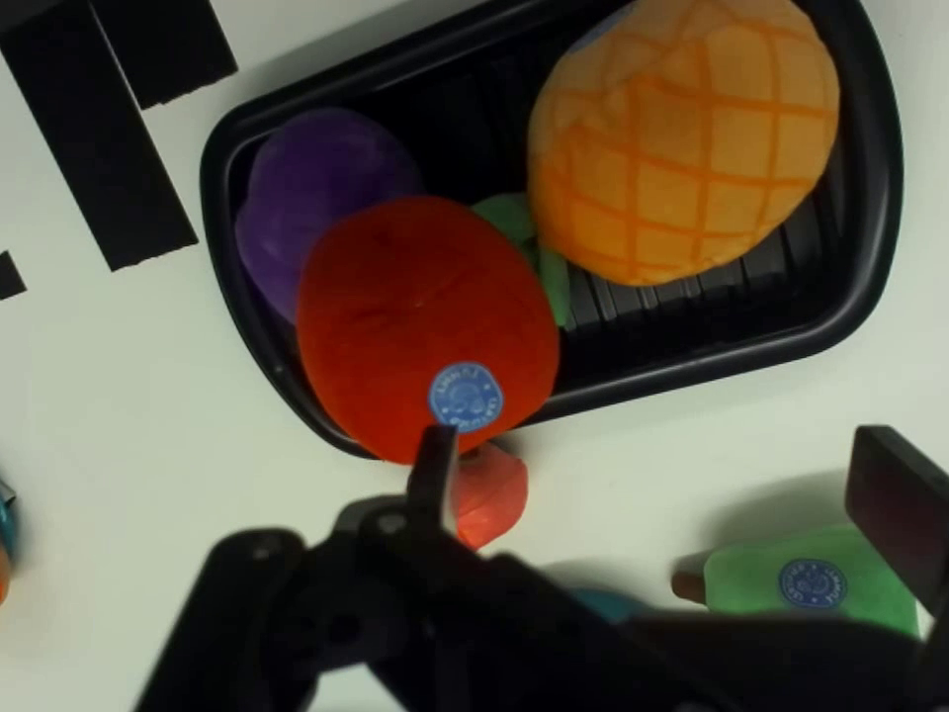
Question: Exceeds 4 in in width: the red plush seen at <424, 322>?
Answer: no

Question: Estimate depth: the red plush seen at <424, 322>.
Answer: roughly 0.20 m

